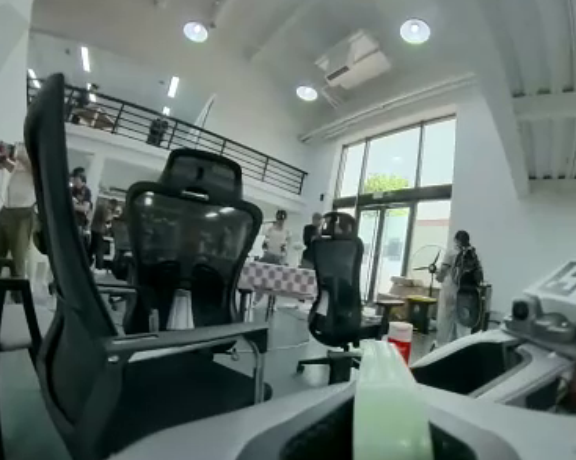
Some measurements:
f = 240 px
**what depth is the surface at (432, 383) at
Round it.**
It's roughly 14 centimeters from the lens.

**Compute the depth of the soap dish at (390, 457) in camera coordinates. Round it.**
Close to 5 centimeters.

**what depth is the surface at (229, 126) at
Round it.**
That's 585 centimeters.

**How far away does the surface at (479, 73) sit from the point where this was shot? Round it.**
I'd say 116 centimeters.

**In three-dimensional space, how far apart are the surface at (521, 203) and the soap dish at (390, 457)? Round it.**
Roughly 396 centimeters.

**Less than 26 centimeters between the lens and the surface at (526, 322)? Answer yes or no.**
Yes.

